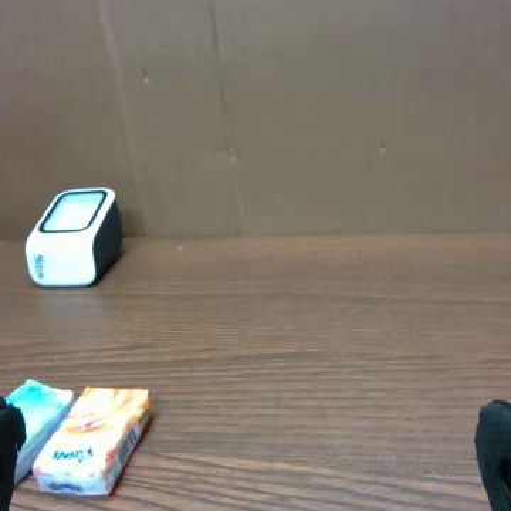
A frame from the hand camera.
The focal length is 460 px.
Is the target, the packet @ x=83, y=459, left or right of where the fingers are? The packet @ x=83, y=459? left.
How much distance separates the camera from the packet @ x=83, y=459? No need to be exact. 29 cm.
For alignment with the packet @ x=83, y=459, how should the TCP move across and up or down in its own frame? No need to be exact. It's 11 cm left and 17 cm down.
